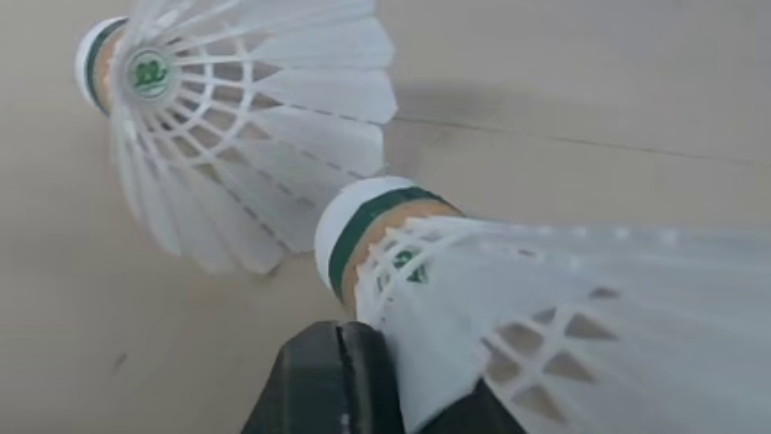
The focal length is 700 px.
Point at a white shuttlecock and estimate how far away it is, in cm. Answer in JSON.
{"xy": [241, 88], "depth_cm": 15.7}
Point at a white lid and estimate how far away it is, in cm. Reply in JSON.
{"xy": [361, 191], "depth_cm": 13.0}
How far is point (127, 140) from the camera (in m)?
0.148
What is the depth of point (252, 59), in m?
0.157
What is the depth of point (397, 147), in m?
0.179
